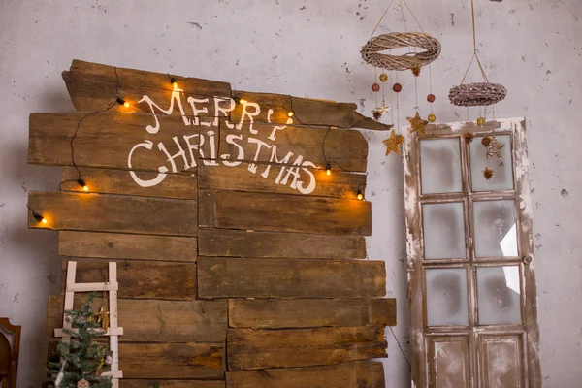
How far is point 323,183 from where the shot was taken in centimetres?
477

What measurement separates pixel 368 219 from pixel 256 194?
800 mm

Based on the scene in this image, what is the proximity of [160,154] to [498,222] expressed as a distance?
2340 millimetres

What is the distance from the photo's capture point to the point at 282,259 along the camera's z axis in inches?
179

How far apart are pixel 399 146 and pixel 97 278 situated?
2.31 metres

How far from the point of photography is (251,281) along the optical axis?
4453mm

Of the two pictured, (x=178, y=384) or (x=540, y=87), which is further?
(x=540, y=87)

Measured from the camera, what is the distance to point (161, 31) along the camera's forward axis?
4941mm

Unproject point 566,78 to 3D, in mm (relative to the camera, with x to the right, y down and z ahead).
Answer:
(2051, -861, 5418)

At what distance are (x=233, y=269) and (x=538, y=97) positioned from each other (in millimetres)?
2653

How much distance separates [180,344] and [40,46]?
214 centimetres

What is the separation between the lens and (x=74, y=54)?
4.75m

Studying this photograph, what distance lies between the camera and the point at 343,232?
4.77 meters

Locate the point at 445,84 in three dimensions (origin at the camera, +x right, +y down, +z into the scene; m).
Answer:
(1.14, -0.80, 5.38)

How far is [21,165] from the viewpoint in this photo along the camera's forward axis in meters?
4.59

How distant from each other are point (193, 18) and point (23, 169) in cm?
152

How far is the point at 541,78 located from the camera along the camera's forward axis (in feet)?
17.7

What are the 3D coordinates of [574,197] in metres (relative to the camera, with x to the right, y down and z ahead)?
(2.06, 0.02, 5.28)

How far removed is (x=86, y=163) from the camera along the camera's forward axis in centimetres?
419

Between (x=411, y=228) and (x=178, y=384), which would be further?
(x=411, y=228)

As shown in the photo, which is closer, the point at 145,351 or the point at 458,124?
the point at 145,351
